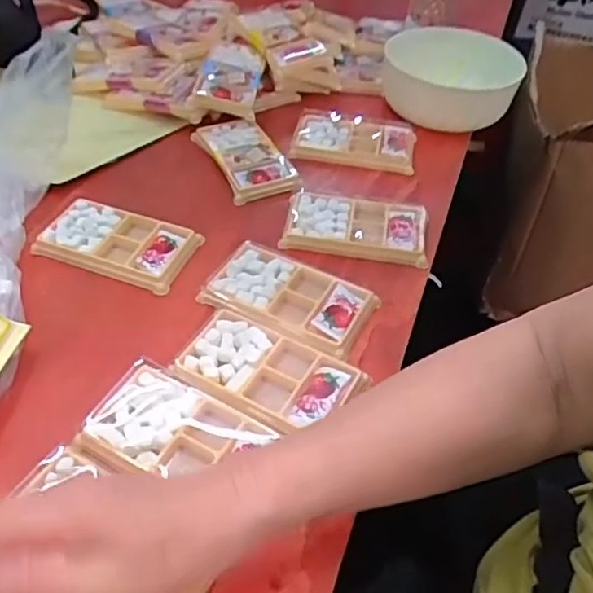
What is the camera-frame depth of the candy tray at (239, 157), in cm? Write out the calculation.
Edges: (191, 134), (301, 184)
Physical size parallel to the image plane ≈ 13.0 cm
Size in pixels = sqrt((301 - 191)^2 + (184 - 134)^2) = 121 px
Focal length ≈ 610 px
Distance from the camera = focal length * physical size / size in pixels = 610 * 13.0 / 121 = 65.5 cm
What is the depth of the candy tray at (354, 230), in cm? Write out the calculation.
Edges: (286, 218), (425, 238)
Physical size parallel to the image plane ≈ 13.5 cm
Size in pixels = sqrt((425 - 286)^2 + (238 - 218)^2) = 140 px
Distance from the camera = focal length * physical size / size in pixels = 610 * 13.5 / 140 = 58.8 cm
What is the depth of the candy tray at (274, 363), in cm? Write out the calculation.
Edges: (198, 332), (342, 404)
Physical size parallel to the image plane ≈ 12.2 cm
Size in pixels = sqrt((342 - 198)^2 + (404 - 332)^2) = 161 px
Distance from the camera = focal length * physical size / size in pixels = 610 * 12.2 / 161 = 46.2 cm
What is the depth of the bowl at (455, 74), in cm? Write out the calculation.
Edges: (382, 74), (526, 74)
Physical size parallel to the image plane ≈ 17.8 cm
Size in pixels = 526 - 382 = 144 px
Distance from the camera = focal length * physical size / size in pixels = 610 * 17.8 / 144 = 75.4 cm
